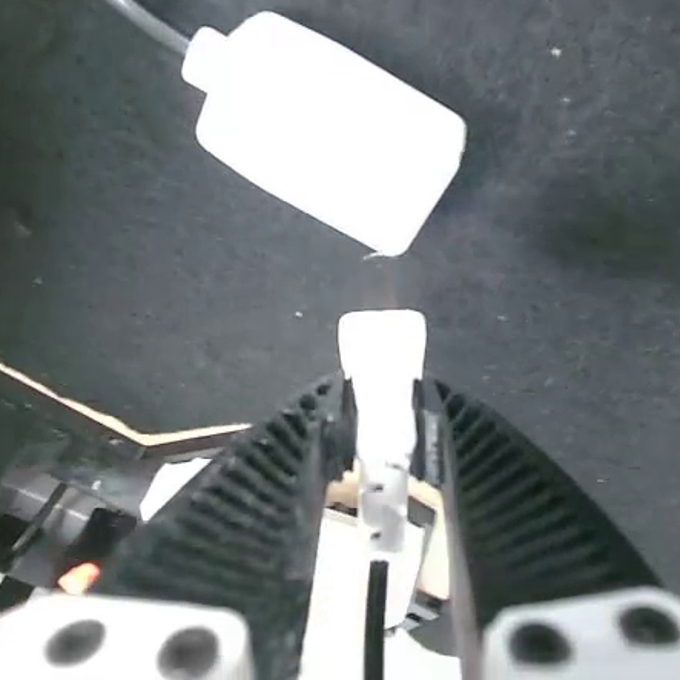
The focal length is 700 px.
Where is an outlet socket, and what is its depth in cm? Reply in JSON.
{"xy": [327, 151], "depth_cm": 13.2}
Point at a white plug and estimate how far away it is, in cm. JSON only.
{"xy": [382, 349], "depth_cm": 12.2}
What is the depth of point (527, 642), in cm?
7.5
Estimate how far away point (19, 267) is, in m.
0.196
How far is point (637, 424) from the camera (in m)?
0.203
